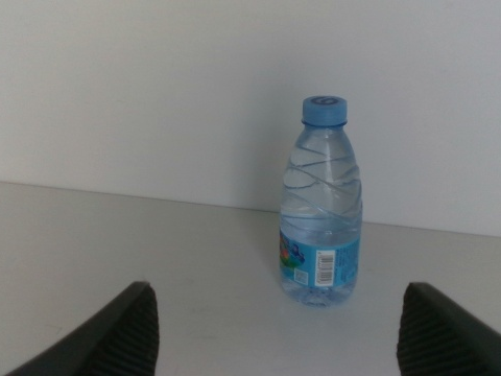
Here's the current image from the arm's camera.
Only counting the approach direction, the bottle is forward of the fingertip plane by 22.7 cm.
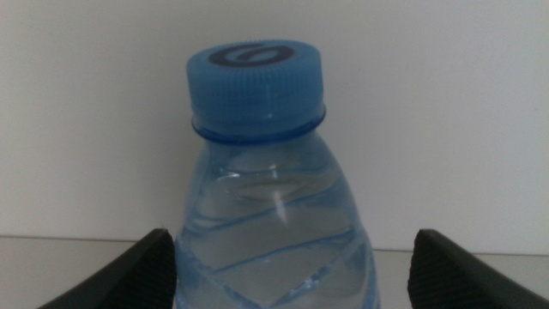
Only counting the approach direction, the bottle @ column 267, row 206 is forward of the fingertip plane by 12.3 cm.
